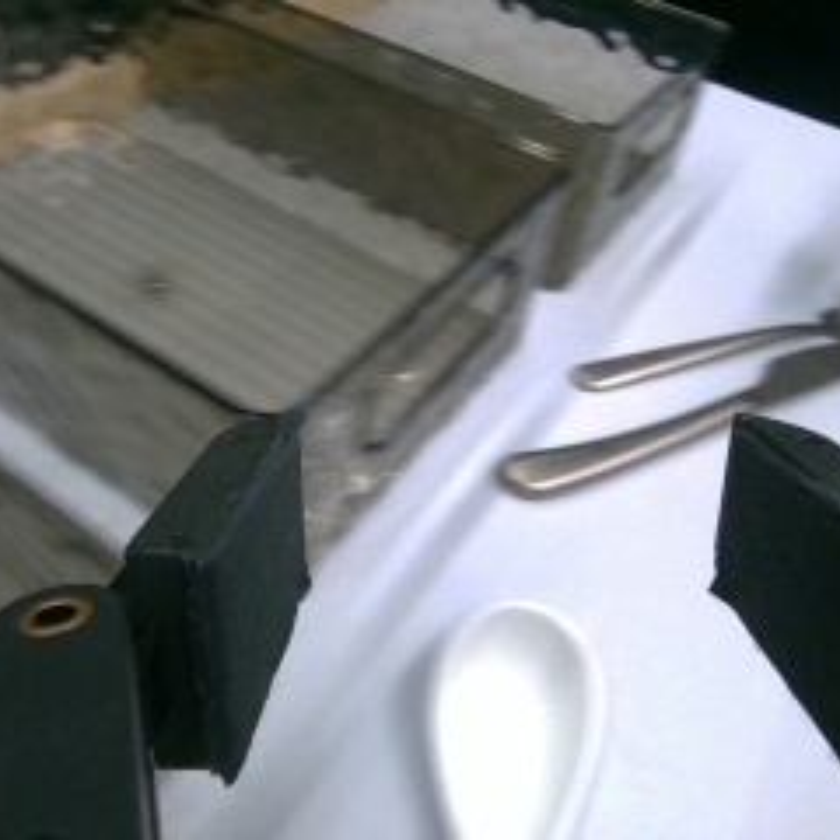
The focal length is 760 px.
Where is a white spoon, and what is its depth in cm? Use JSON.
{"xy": [512, 719], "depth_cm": 20.4}
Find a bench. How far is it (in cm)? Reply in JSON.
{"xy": [761, 229], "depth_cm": 38.9}
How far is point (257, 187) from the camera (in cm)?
34.3
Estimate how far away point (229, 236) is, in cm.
32.5
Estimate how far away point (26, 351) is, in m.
0.206
